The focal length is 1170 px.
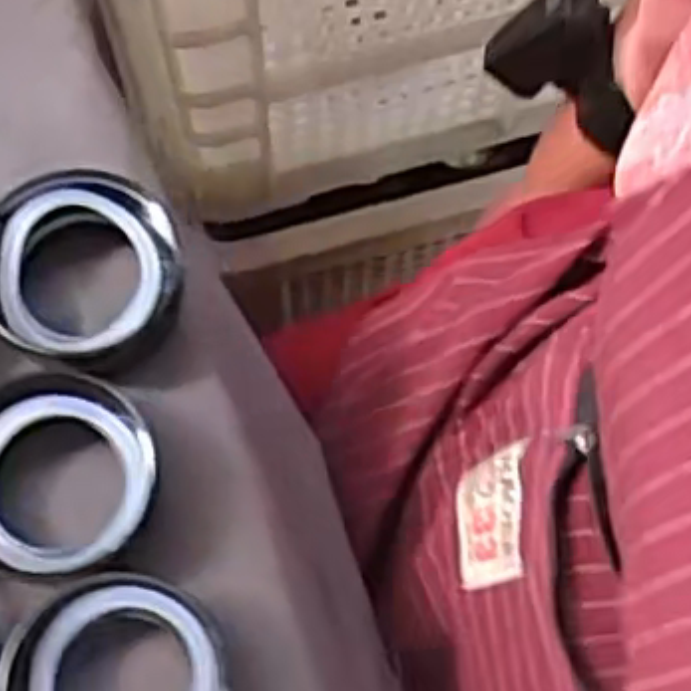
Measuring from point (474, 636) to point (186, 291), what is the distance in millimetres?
169

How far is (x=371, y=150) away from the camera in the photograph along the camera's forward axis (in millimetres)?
776

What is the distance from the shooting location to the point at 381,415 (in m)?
0.50

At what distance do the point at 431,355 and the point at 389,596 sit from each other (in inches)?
4.27

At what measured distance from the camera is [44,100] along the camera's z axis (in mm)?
462

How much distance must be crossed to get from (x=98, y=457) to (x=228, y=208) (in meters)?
0.38

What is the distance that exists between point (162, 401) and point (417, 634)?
15.9 cm

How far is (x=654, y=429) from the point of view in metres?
0.30

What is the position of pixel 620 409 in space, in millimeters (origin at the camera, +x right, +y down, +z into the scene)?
(73, 17, 311)

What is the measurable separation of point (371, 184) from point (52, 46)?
33.5 centimetres

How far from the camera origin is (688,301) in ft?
0.93

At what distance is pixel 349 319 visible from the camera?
0.57m

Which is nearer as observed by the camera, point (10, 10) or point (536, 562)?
point (536, 562)

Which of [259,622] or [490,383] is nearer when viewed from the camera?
[259,622]

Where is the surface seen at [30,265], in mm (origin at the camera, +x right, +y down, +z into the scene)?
(-113, -28, 434)

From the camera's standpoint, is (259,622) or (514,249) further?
(514,249)

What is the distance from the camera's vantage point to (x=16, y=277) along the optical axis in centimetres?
42.4

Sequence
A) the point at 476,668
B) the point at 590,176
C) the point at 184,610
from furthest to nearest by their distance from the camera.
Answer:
the point at 590,176, the point at 476,668, the point at 184,610

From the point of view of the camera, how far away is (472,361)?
0.48m

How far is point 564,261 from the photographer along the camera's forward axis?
463 mm

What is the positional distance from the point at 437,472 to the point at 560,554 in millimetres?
115

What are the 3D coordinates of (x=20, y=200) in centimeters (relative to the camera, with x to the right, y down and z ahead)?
(-11.1, -4.9, 41.6)

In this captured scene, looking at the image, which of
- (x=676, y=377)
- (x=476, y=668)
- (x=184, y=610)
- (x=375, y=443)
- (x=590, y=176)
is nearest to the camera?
(x=676, y=377)
